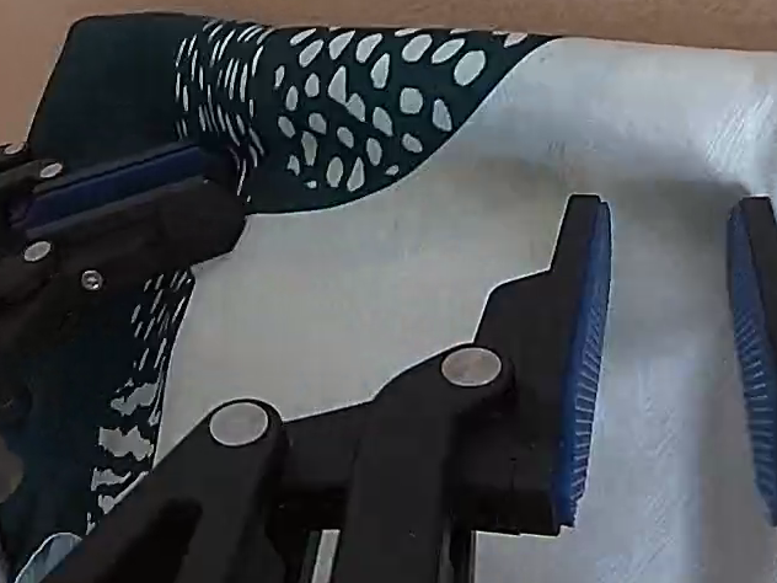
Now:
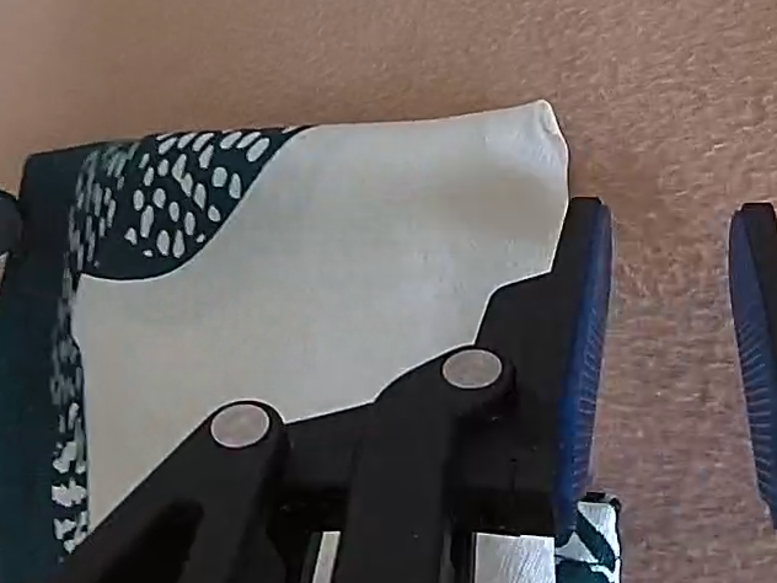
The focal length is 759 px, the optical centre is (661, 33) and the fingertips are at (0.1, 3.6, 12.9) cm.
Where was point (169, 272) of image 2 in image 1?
[336, 206]
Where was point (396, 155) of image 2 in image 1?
[699, 90]
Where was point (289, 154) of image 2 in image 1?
[529, 77]
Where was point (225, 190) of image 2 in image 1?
[425, 118]
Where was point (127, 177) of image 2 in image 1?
[258, 98]
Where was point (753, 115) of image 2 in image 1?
out of view
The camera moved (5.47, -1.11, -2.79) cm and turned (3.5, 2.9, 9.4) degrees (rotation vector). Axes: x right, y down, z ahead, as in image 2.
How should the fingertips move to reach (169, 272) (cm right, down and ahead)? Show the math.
Match in image 1: (336, 206)
Lens distortion: too large to triangulate
Estimated depth ≈ 15.5 cm
Right of the camera ≈ -12.4 cm
Down from the camera ≈ 6.1 cm
From the fingertips = (right, down, depth) − fingertips = (-12.4, 6.1, 15.5) − (0.1, 3.6, 12.9) = (-12.5, 2.5, 2.6) cm
Would closing now pinch that exact spot? no
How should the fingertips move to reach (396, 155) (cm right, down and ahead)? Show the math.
Match in image 1: (699, 90)
Lens distortion: small
With the camera's turn undone = (699, 90) rotated by (-3.5, -2.9, -9.4) degrees = (673, 133)
Shift in x = 673 − 396 = 277 px
Pixels from centre = 673 − 661 = 12 px
Depth = (focal length × move right − pixels from centre × move ahead) / shift = (759 × 5.47 − 12 × (-2.79)) / 277 = (4151.73 − (-33.48)) / 277 = 4185.21 / 277 = 15.1 cm
Right of the camera ≈ -5.6 cm
Down from the camera ≈ 2.6 cm
From the fingertips = (right, down, depth) − fingertips = (-5.6, 2.6, 15.1) − (0.1, 3.6, 12.9) = (-5.7, -1.0, 2.2) cm
Would closing now pinch that exact spot? no
